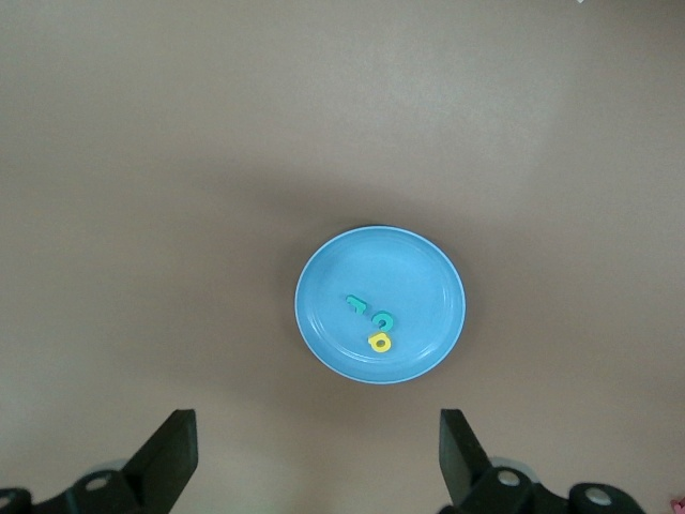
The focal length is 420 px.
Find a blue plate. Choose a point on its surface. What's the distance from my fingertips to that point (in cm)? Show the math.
Where the fingertips would meet: pixel (319, 418), depth ≈ 16.4 cm
Blue plate: pixel (381, 302), depth ≈ 50.0 cm
Forward = object depth − fingertip depth = 50.0 − 16.4 = 33.6 cm
Right of the fingertips ≈ 5.3 cm
Down from the fingertips ≈ -1.3 cm
Straight-line distance = √(forward² + right² + down²) = √(33.6² + 5.3² + (-1.3)²) = 34.0 cm
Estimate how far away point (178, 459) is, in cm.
13.3
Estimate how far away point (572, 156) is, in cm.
44.0
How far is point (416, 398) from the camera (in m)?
0.541
